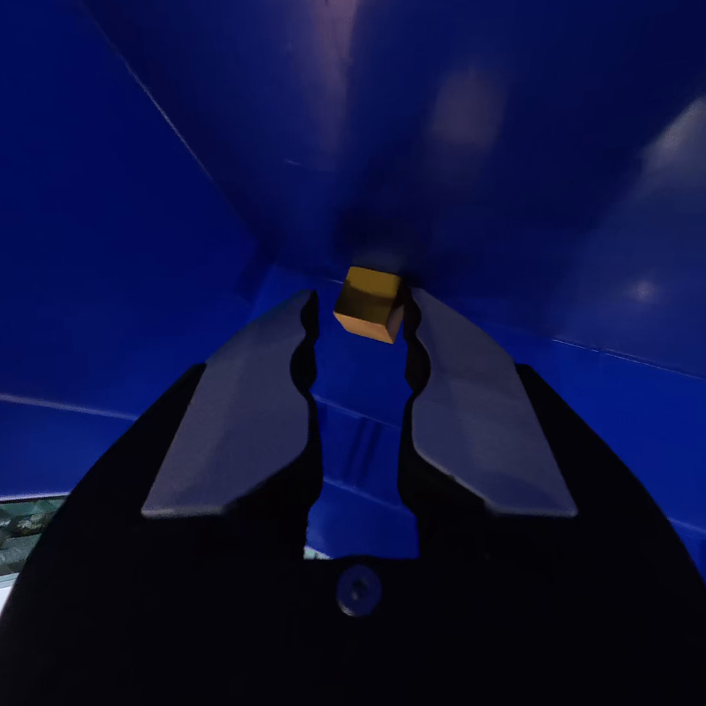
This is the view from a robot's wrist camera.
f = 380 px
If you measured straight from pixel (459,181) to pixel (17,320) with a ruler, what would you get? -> Around 101 mm.
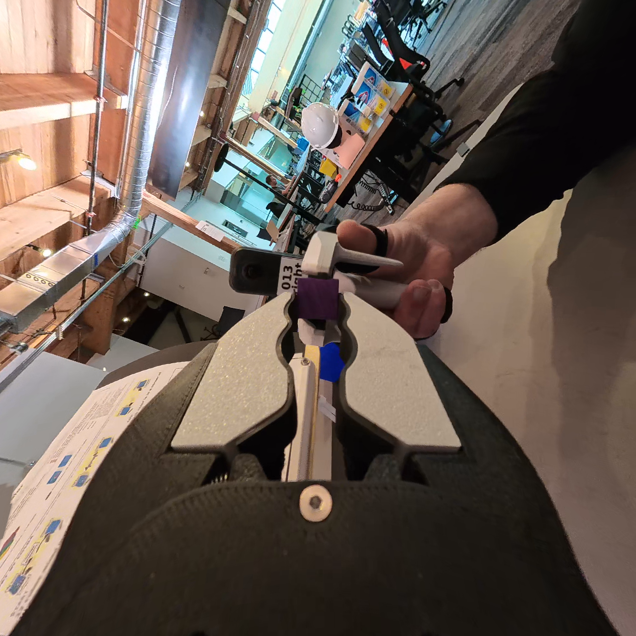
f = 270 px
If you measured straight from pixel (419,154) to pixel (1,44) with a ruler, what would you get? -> Around 3560 mm.
